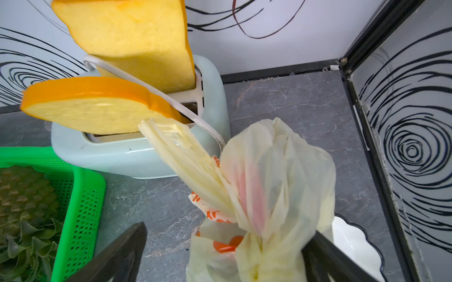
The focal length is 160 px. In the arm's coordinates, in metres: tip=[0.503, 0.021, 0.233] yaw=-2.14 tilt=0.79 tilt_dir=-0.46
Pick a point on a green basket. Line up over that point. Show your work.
Green basket: at (79, 184)
Spot straight below the gripper: (234, 206)
Error right in the image ≈ -0.235 m
Error up in the image ≈ 0.031 m
Image right, in the arm's axes = (cos(yaw), sin(yaw)) = (cos(-2.14), sin(-2.14)) = (-0.539, -0.842)
Image up, in the arm's axes = (-sin(yaw), cos(yaw)) = (0.842, -0.539)
Move = error right × image right + error up × image up = -0.235 × (-0.539, -0.842) + 0.031 × (0.842, -0.539) = (0.153, 0.181) m
Goal = tip + move = (0.503, 0.021) + (0.153, 0.181) = (0.656, 0.202) m
Distance to move = √(0.153² + 0.181²) = 0.237 m
Lined up to begin with (within 0.02 m)? 0.237 ≥ 0.02, so no
